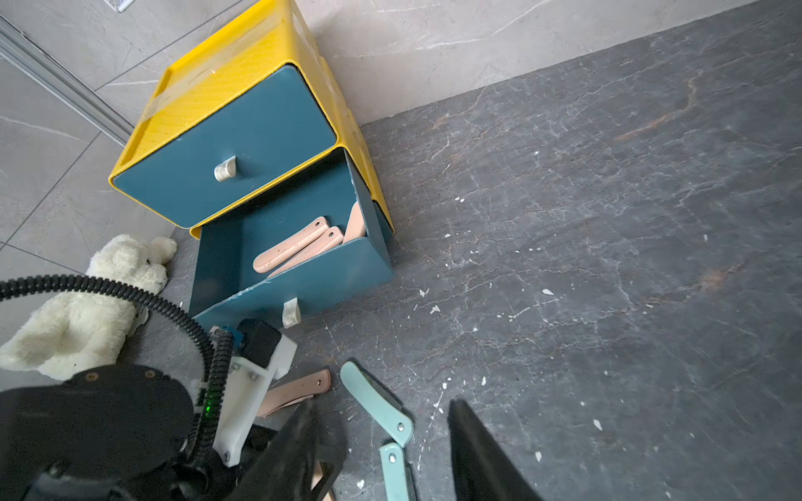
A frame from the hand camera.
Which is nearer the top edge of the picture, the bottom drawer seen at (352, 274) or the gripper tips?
the bottom drawer seen at (352, 274)
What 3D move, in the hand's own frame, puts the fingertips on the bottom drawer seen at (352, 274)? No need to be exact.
3 centimetres left, 4 centimetres down and 14 centimetres forward
